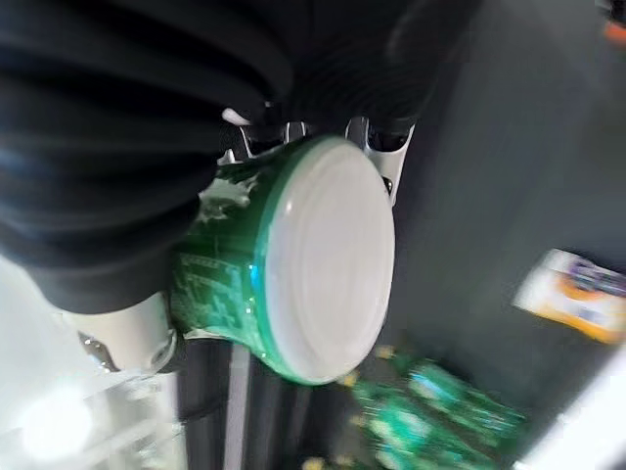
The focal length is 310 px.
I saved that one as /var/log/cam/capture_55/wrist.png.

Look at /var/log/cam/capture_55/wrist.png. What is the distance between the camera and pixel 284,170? About 8.2 centimeters
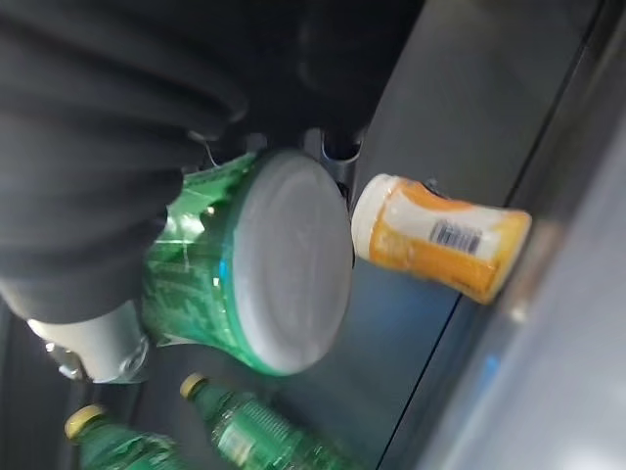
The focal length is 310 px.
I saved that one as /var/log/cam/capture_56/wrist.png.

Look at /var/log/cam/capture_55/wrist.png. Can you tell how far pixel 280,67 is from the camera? About 6.0 centimeters
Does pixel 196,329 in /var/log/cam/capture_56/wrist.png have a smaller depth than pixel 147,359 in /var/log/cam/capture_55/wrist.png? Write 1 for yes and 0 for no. 1
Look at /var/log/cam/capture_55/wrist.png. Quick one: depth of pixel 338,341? About 9.7 centimeters
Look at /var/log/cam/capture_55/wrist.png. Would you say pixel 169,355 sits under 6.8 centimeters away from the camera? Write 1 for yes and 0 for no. 0
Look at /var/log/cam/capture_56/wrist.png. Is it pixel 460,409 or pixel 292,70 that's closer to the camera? Pixel 292,70
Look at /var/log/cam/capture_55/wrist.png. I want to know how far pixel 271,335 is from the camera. About 7.9 centimeters
